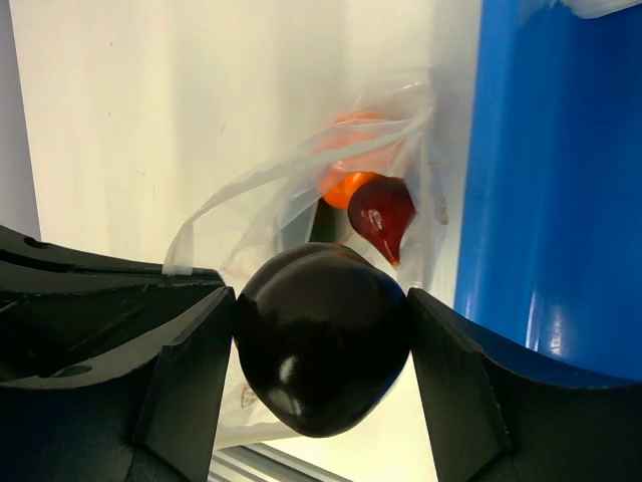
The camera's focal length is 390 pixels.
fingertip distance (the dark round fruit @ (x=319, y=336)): 3.1 cm.
